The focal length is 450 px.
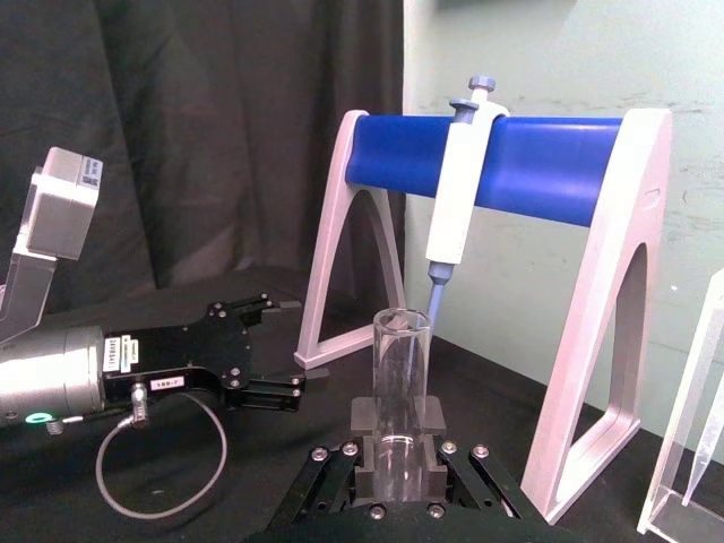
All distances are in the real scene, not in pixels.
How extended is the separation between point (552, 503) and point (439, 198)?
9.03 inches

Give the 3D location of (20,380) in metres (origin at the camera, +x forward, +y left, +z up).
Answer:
(0.264, 0.204, -0.065)

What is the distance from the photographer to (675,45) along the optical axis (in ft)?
1.79

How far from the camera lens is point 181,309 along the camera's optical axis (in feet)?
2.14

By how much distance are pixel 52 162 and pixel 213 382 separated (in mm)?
172

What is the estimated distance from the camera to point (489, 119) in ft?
1.05

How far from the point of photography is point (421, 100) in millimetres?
845

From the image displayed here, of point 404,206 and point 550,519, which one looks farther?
point 404,206

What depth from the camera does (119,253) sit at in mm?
668

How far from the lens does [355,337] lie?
0.56 meters

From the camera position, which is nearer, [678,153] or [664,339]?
[678,153]

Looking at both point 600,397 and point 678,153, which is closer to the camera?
point 678,153

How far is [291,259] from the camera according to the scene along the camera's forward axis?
33.41 inches

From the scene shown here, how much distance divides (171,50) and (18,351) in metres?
0.52

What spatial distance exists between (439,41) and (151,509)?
0.80 m

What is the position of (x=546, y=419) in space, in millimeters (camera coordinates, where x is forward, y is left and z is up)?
(296, -124, -98)

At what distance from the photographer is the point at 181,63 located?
64.4cm
